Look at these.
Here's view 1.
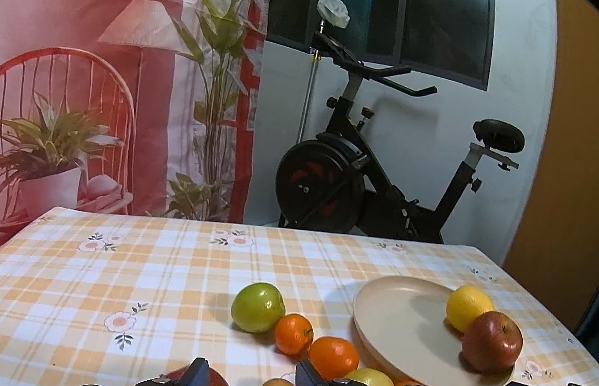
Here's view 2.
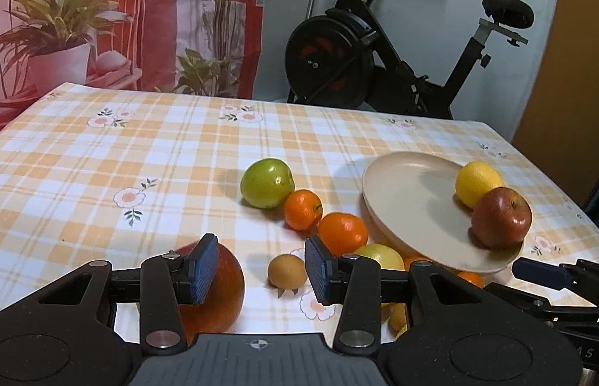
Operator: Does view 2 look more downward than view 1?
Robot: yes
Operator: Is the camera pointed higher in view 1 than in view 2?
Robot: yes
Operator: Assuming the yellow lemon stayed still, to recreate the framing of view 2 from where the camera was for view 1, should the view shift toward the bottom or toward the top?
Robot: toward the bottom
